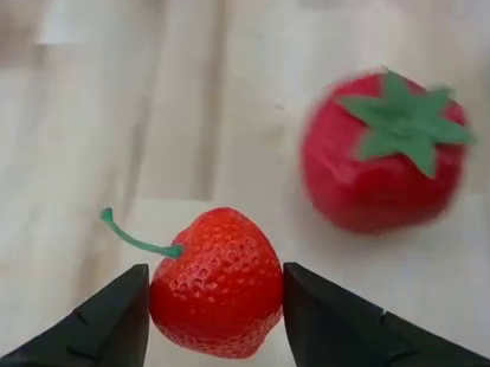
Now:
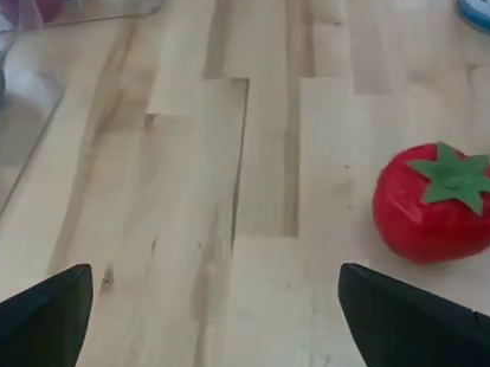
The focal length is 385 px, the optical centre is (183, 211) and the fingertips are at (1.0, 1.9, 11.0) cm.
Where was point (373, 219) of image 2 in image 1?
[302, 177]
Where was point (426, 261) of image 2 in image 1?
[364, 230]
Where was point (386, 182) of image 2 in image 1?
[314, 130]
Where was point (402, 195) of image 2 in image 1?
[332, 147]
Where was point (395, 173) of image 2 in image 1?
[326, 117]
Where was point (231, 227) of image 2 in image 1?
[128, 187]
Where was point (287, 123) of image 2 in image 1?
[208, 51]
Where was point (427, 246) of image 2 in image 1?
[364, 214]
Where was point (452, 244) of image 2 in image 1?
[395, 211]
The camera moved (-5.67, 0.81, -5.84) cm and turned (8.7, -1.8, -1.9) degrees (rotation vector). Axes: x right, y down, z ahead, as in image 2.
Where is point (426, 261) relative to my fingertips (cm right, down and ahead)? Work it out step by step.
Match in image 1: (364, 230)
Lens distortion: small
Corrected for the turn = (364, 230) rotated by (-8.7, 1.8, 1.9) degrees = (381, 297)
Disparity in x = 381 - 426 = -45 px
Pixels from centre = 381 - 183 = 198 px
Depth = (focal length * move right - pixels from centre * move ahead) / disparity = (385 * (-5.67) - 198 * (-5.84)) / (-45) = (-2182.95 - (-1156.32)) / (-45) = -1026.63 / (-45) = 22.8 cm
Right of the camera: about 14.6 cm
Down from the camera: about 3.0 cm
From the fingertips = (right, down, depth) - fingertips = (14.6, 3.0, 22.8) - (1.0, 1.9, 11.0) = (13.6, 1.1, 11.8) cm
If I closed now, would that point be between the fingertips? no
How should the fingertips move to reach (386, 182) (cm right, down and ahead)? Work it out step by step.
Match in image 1: (314, 130)
Lens distortion: small
Corrected for the turn = (314, 130) rotated by (-8.7, 1.8, 1.9) degrees = (327, 194)
Disparity in x = 327 - 386 = -59 px
Pixels from centre = 327 - 183 = 144 px
Depth = (focal length * move right - pixels from centre * move ahead) / disparity = (385 * (-5.67) - 144 * (-5.84)) / (-59) = (-2182.95 - (-840.96)) / (-59) = -1341.99 / (-59) = 22.7 cm
Right of the camera = (x - centre x) * depth / focal length = (386 - 183) * 22.7 / 385 = 12.0 cm
Down from the camera = (y - centre y) * depth / focal length = (182 - 211) * 22.7 / 385 = -1.7 cm
From the fingertips = (right, down, depth) - fingertips = (12.0, -1.7, 22.7) - (1.0, 1.9, 11.0) = (11.0, -3.6, 11.7) cm
If I closed now, would that point be between the fingertips? no
